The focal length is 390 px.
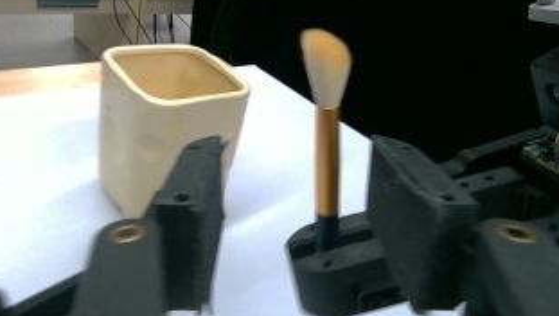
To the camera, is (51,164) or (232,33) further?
(232,33)

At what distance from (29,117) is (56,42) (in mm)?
1685

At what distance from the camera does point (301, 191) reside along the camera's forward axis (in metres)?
0.366

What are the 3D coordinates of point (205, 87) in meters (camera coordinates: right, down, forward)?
(-0.056, -0.054, 0.293)

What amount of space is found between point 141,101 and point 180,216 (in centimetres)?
16.2

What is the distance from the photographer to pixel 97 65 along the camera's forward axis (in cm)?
49.2

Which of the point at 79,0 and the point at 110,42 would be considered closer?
the point at 79,0

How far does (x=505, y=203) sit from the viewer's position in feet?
0.491

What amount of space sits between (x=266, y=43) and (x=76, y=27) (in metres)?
1.099

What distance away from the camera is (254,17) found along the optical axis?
4.216ft

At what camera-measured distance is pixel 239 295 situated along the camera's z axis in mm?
254

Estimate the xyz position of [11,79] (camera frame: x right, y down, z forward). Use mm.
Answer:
(-299, -87, 410)

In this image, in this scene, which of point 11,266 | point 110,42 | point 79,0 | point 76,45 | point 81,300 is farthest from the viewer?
point 76,45

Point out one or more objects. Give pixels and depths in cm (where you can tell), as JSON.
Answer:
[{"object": "brush", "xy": [328, 164]}, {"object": "cream cup", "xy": [171, 122], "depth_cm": 22.1}]

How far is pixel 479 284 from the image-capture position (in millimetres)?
68

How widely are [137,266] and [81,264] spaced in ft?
0.698

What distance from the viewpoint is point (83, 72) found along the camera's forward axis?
46.6 centimetres

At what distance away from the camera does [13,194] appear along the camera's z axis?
0.871ft
